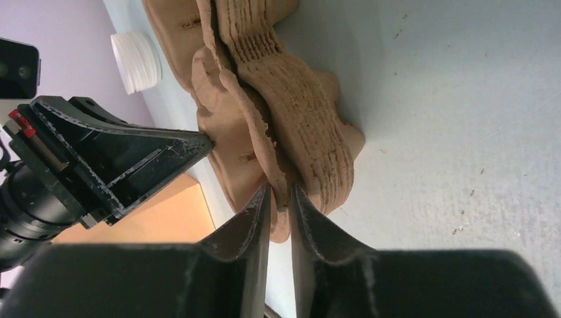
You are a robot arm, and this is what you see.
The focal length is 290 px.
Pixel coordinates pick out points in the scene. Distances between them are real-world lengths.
The Euclidean distance from the spot at pixel x=467, y=297 to the spot at pixel x=456, y=213 measures 163 millimeters.
The Euclidean distance from the spot at pixel x=22, y=239 to the spot at pixel x=358, y=185 measures 263 millimeters.
The Euclidean distance from the spot at pixel x=267, y=117 to the spot at pixel x=434, y=235 measures 135 millimeters.
The spot at pixel x=358, y=185 is more remote from the camera than the spot at pixel x=456, y=213 by 57 millimeters.
From where the picture was taken, the spot at pixel x=434, y=235 is about 188 millimeters away.
Between the spot at pixel x=267, y=117 and the spot at pixel x=467, y=297, the object deeper in the scene is the spot at pixel x=267, y=117.
